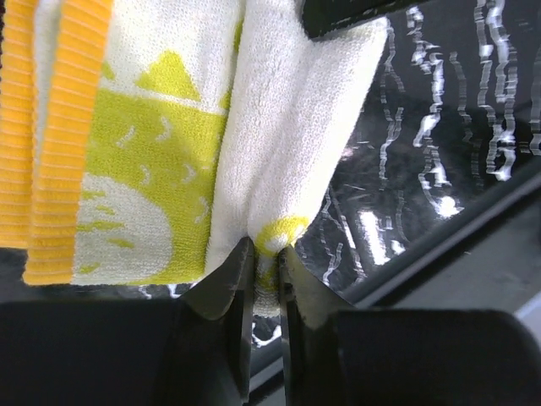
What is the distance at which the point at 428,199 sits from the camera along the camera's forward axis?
0.743 ft

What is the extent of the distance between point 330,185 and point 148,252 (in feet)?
0.347

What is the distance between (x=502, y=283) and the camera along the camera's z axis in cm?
29.8

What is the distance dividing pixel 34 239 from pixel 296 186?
0.323 feet

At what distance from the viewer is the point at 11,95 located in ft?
0.365

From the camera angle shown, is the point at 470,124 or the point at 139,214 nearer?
the point at 139,214

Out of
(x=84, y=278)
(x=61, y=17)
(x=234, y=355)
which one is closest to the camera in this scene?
(x=234, y=355)

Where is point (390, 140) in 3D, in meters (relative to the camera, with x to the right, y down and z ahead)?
(0.071, -0.039, 0.196)

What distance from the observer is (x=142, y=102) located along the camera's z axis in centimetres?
12.7

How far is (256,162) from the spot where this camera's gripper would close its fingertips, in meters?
0.041

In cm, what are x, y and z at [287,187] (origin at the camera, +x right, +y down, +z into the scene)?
(0.6, -0.7, 12.5)

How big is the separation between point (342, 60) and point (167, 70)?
6.7 cm

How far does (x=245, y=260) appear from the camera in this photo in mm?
114

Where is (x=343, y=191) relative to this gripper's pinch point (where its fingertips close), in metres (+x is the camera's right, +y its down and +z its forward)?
(0.045, -0.028, 0.047)

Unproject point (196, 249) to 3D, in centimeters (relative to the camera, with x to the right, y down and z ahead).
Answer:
(-3.3, 1.9, 14.6)

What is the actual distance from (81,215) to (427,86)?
193mm

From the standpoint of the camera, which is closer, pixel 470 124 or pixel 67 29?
pixel 67 29

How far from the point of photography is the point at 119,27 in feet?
0.388

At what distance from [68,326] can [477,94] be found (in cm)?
24.9

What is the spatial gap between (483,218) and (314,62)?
0.212m

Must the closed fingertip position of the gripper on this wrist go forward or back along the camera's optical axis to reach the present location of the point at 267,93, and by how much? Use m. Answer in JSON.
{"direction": "back", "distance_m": 0.022}

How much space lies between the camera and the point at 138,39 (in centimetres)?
12.1

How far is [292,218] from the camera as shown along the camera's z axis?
12.5 cm

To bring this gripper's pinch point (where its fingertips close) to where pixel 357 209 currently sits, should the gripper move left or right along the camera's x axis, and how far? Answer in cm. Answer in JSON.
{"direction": "right", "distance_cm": 5.5}

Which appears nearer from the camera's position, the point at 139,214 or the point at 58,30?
the point at 58,30

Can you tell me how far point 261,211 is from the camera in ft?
0.424

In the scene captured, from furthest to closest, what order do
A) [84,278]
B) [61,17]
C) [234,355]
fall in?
[84,278] > [61,17] > [234,355]
